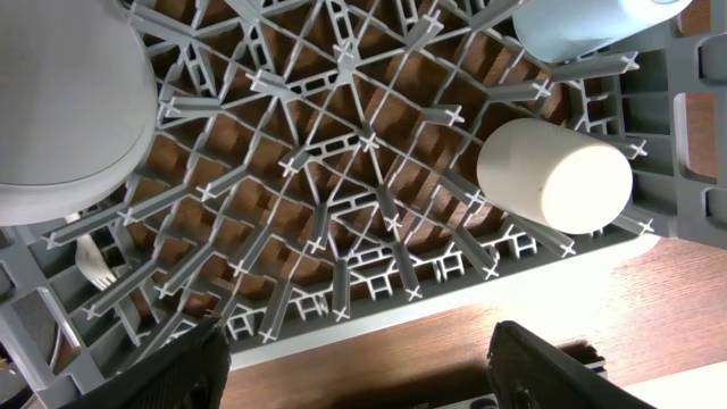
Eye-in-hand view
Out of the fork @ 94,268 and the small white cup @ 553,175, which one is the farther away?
The fork, I'd say.
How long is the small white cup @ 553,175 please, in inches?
Maybe 4.0 inches.
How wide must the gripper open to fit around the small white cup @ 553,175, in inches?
My estimate is 2.5 inches.
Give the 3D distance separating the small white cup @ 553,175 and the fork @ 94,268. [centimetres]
That's roughly 35.3 centimetres.
